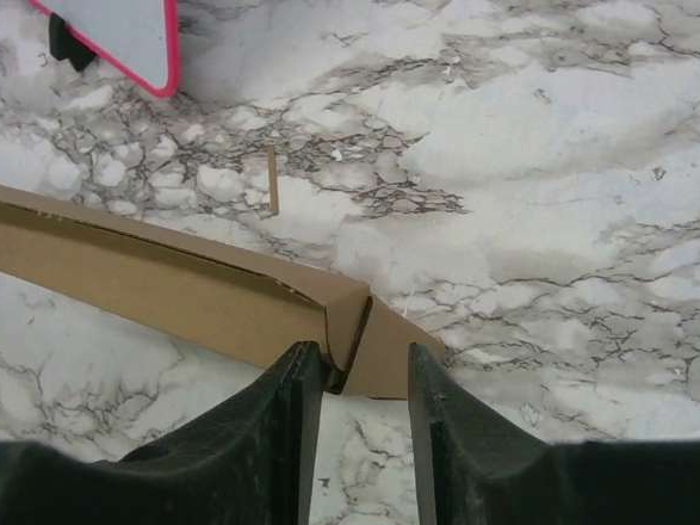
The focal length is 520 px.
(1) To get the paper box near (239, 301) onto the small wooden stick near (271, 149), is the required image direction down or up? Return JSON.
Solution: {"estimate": "up"}
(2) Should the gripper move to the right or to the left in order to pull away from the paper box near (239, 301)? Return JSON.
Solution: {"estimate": "right"}
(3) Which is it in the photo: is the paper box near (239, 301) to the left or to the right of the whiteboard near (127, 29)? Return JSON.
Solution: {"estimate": "right"}
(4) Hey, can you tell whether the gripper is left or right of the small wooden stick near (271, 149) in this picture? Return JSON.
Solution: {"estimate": "right"}
